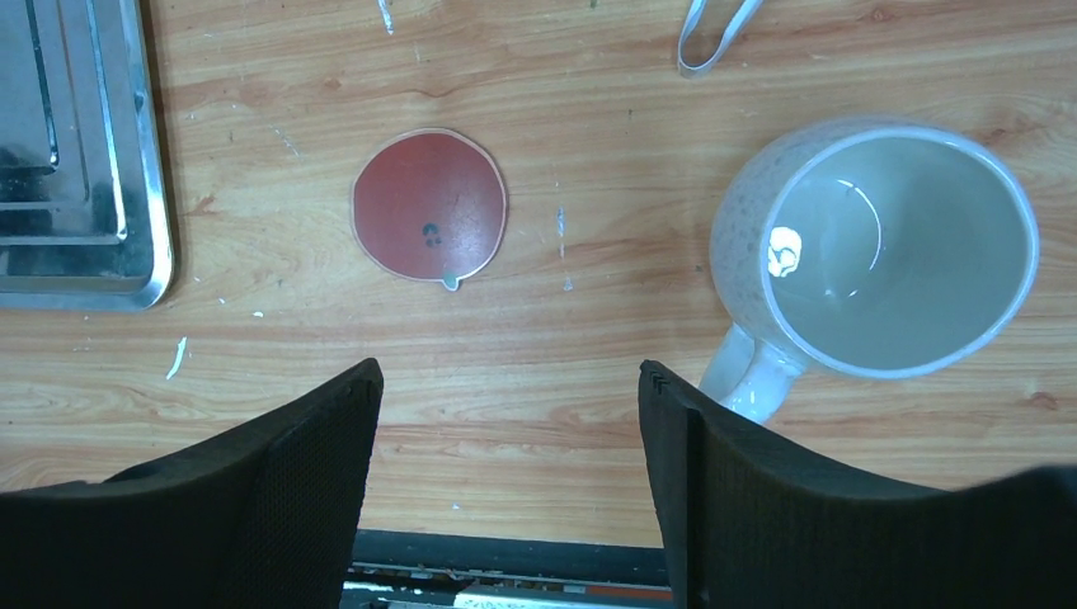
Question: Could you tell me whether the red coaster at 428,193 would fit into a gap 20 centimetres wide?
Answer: Yes

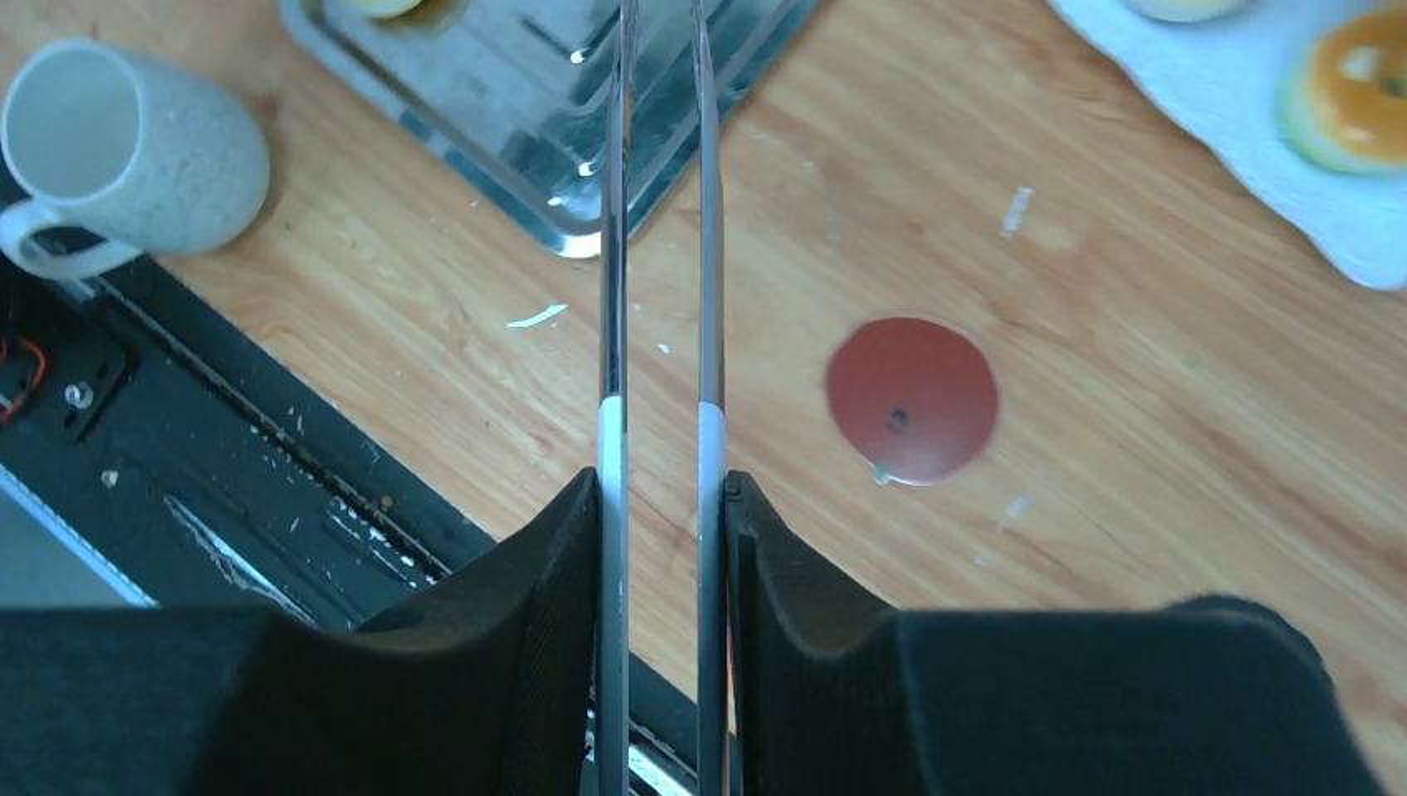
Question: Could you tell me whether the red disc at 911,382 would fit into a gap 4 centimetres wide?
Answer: No

